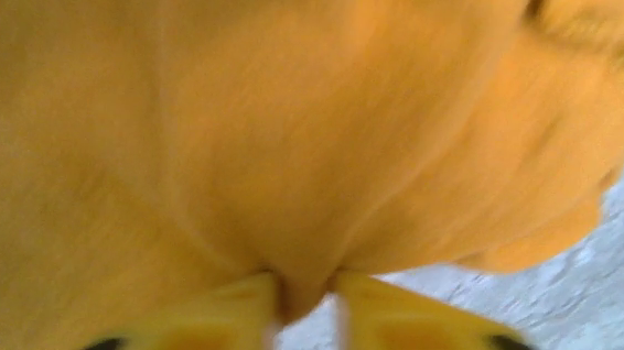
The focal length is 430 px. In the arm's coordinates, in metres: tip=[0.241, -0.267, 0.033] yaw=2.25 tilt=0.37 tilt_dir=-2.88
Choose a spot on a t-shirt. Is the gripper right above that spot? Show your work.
T-shirt: at (270, 88)
Spot straight below the gripper: (303, 295)
Offset right in the picture ≈ -0.007 m
Offset up in the picture ≈ 0.044 m
Picture right, in the arm's axes = (cos(yaw), sin(yaw)) = (cos(2.25), sin(2.25)) = (-0.628, 0.778)
Picture up, in the arm's axes = (-sin(yaw), cos(yaw)) = (-0.778, -0.628)
Move = offset right × picture right + offset up × picture up = -0.007 × (-0.628, 0.778) + 0.044 × (-0.778, -0.628) = (-0.030, -0.033) m
New position = tip + move = (0.241, -0.267) + (-0.030, -0.033) = (0.211, -0.300) m
Distance to move = √((-0.030)² + (-0.033)²) = 0.045 m
Lined up (within 0.02 m)? 0.045 ≥ 0.02, so no
